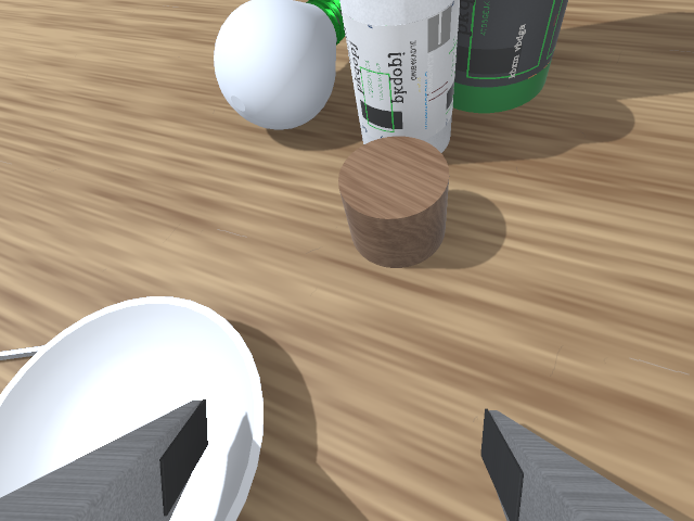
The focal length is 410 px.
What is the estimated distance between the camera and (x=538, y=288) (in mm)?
155

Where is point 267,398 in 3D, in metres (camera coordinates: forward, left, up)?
(0.149, 0.029, -0.050)

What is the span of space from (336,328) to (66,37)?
1.106 ft

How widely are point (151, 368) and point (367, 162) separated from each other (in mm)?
114

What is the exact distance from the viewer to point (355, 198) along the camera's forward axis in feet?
0.487

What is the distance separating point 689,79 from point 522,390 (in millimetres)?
177

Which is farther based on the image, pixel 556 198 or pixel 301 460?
pixel 556 198

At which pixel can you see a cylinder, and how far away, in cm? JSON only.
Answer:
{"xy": [396, 200], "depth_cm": 14.5}

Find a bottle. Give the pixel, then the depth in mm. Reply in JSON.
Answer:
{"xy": [403, 66], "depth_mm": 152}

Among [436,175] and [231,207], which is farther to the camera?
[231,207]

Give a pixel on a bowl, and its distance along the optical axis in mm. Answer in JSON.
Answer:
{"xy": [132, 389], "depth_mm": 155}

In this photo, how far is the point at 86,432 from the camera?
0.149 meters

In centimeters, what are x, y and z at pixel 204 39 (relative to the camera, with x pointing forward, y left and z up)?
(28.9, 9.9, 15.4)

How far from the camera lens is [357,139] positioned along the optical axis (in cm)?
21.2

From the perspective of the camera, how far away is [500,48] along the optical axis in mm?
178

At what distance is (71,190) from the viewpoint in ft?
0.743

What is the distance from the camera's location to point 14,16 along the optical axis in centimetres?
36.0

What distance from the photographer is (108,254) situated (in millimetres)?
198

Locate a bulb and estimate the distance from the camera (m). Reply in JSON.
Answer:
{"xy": [279, 60], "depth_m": 0.178}

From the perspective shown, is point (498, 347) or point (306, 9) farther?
point (306, 9)

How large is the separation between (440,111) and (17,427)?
19.9 cm
